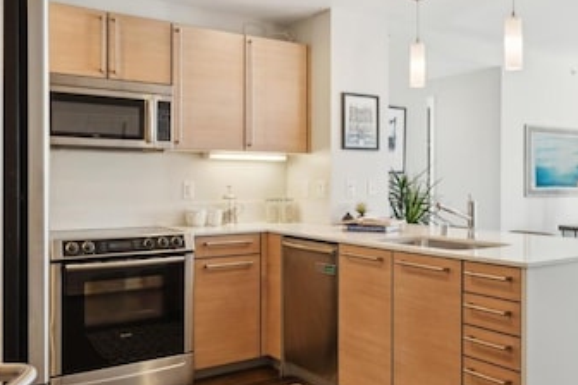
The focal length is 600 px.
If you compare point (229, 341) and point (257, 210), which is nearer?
point (229, 341)

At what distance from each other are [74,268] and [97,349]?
486mm

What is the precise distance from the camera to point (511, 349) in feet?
7.26

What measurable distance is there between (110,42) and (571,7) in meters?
3.41

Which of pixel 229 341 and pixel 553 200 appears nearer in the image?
pixel 229 341

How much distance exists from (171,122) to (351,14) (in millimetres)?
1549

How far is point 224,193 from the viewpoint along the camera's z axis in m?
4.48

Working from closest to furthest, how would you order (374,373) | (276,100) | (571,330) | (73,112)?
(571,330) → (374,373) → (73,112) → (276,100)

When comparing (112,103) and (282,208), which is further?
(282,208)

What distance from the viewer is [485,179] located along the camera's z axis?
20.2ft

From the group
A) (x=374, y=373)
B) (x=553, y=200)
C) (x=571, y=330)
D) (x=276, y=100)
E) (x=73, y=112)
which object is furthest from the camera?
(x=553, y=200)

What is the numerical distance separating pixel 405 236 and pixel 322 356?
0.84m

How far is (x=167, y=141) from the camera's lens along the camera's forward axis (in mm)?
3909

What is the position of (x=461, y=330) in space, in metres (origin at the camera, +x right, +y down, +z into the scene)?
(0.74, 0.59, 2.44)

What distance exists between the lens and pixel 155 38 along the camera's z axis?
388cm

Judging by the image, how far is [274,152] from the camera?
4325 millimetres

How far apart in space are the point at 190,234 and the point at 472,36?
3.43 m

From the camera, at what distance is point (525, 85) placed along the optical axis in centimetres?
612

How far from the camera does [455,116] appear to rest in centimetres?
660

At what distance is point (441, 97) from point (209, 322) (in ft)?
13.8

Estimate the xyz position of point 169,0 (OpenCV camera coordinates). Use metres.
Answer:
(-0.80, -1.31, 4.25)

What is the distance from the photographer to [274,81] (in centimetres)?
432

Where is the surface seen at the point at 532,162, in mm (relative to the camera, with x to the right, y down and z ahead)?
(2625, -326, 6151)
